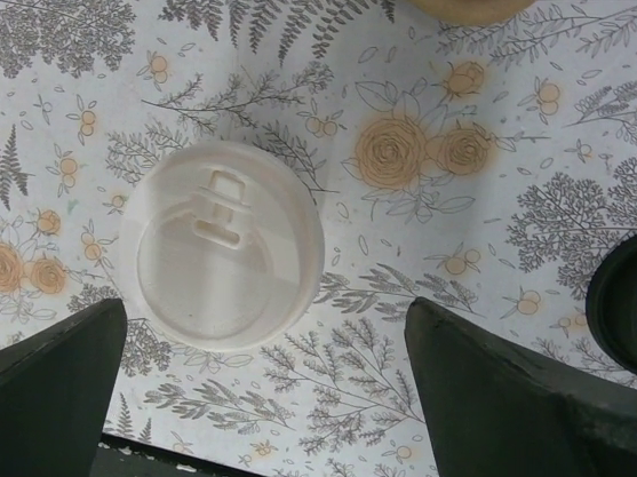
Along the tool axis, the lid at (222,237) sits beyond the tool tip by 0.048 m.
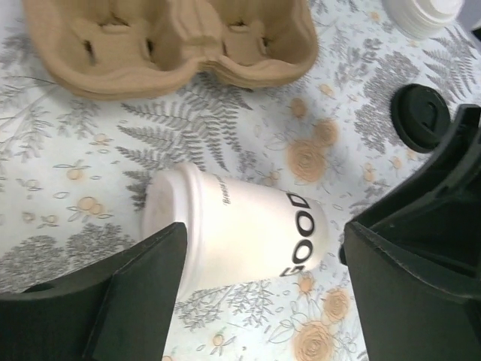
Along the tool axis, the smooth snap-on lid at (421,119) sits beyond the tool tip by 0.222 m.
